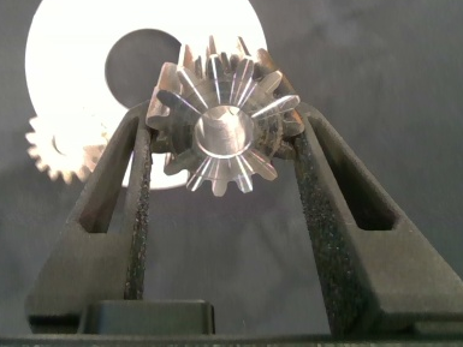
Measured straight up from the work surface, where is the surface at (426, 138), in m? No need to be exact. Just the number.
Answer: 0.00
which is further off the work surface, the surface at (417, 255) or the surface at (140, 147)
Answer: surface at (417, 255)
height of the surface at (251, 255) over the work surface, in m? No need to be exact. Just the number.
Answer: 0.00
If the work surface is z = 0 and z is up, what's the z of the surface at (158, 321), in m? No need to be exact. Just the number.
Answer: 0.18
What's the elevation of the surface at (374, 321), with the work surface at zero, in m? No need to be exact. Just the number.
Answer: 0.17
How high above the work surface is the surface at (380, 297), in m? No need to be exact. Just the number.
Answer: 0.17
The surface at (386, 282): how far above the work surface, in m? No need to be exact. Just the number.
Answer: 0.17
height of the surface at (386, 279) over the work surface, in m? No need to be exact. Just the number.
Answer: 0.17
